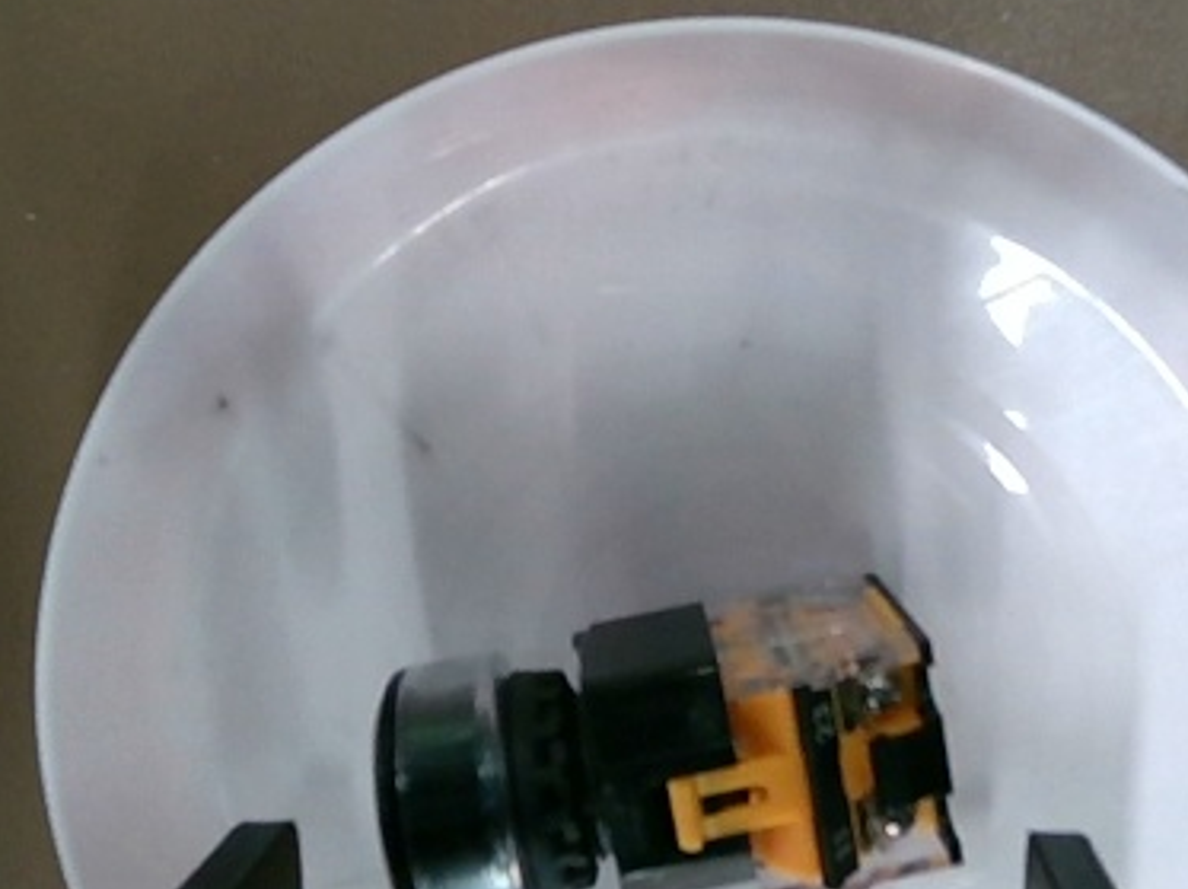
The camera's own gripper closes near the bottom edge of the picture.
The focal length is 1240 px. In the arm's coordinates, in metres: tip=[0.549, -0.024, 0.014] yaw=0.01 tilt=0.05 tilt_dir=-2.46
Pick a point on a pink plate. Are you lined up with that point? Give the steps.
Pink plate: at (686, 281)
Going straight down, the gripper lands at: (674, 861)
Error right in the picture ≈ 0.001 m
Error up in the picture ≈ 0.076 m
Picture right, in the arm's axes = (cos(yaw), sin(yaw)) = (cos(0.01), sin(0.01)) = (1.000, 0.010)
Picture up, in the arm's axes = (-sin(yaw), cos(yaw)) = (-0.010, 1.000)
Move = error right × picture right + error up × picture up = 0.001 × (1.000, 0.010) + 0.076 × (-0.010, 1.000) = (0.000, 0.076) m
New position = tip + move = (0.549, -0.024) + (0.000, 0.076) = (0.549, 0.052) m
Distance to move = √(0.000² + 0.076²) = 0.076 m
Lined up (within 0.02 m)? 0.076 ≥ 0.02, so no
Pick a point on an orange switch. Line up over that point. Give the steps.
Orange switch: at (743, 772)
Going straight down, the gripper lands at: (674, 861)
Error right in the picture ≈ 0.009 m
Error up in the picture ≈ 0.020 m
Picture right, in the arm's axes = (cos(yaw), sin(yaw)) = (cos(0.01), sin(0.01)) = (1.000, 0.010)
Picture up, in the arm's axes = (-sin(yaw), cos(yaw)) = (-0.010, 1.000)
Move = error right × picture right + error up × picture up = 0.009 × (1.000, 0.010) + 0.020 × (-0.010, 1.000) = (0.009, 0.020) m
New position = tip + move = (0.549, -0.024) + (0.009, 0.020) = (0.558, -0.004) m
Distance to move = √(0.009² + 0.020²) = 0.022 m
Lined up before the move (within 0.02 m)? 0.022 ≥ 0.02, so no
